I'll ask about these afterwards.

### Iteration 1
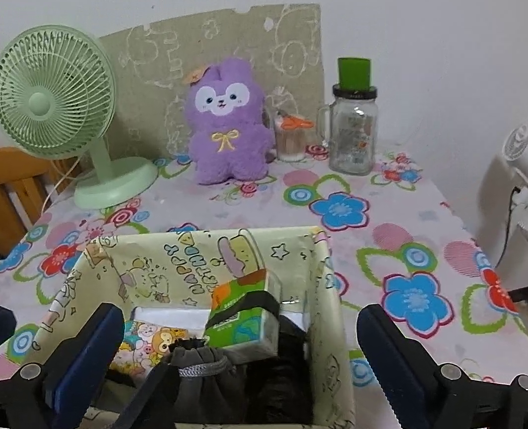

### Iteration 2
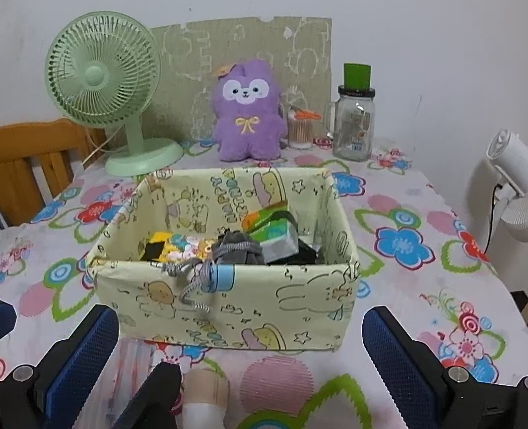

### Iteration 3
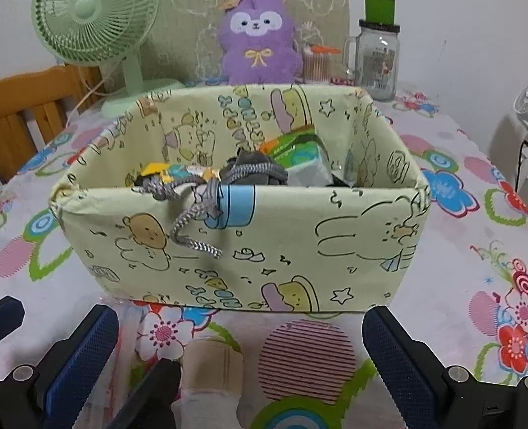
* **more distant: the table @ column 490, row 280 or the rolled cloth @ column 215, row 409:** table
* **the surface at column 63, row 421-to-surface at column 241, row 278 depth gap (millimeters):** 105
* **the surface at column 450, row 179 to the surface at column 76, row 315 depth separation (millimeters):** 114
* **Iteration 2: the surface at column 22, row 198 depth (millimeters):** 758
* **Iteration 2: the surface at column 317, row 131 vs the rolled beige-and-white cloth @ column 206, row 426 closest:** rolled beige-and-white cloth @ column 206, row 426
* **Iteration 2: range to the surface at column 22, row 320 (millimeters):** 249
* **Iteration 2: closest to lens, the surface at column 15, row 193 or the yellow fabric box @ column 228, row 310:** yellow fabric box @ column 228, row 310
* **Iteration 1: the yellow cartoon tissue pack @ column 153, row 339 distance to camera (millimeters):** 200
